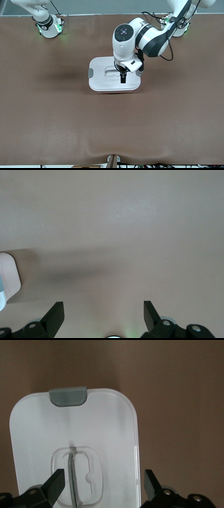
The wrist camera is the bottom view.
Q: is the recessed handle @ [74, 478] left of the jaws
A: yes
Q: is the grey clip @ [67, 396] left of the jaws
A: yes
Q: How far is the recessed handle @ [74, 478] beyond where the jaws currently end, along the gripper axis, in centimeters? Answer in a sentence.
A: The gripper's remaining advance to be level with the recessed handle @ [74, 478] is 8.5 cm.
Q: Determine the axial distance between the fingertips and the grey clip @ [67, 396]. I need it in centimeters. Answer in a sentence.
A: The axial distance from the jaws to the grey clip @ [67, 396] is 7.6 cm.
